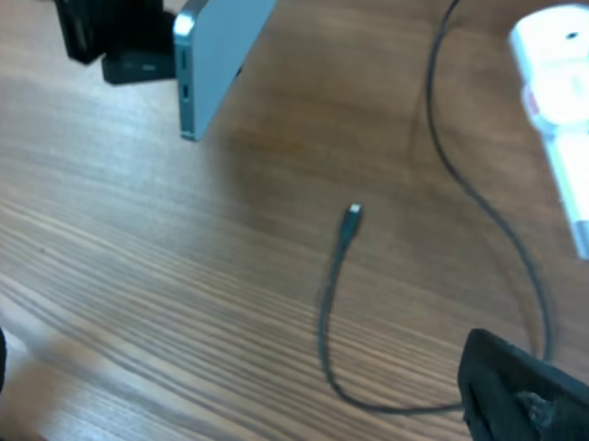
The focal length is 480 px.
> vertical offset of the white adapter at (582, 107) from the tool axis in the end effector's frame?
Down by 2.5 centimeters
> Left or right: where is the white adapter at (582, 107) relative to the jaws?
Right
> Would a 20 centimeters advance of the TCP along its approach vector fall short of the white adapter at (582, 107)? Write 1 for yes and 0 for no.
1
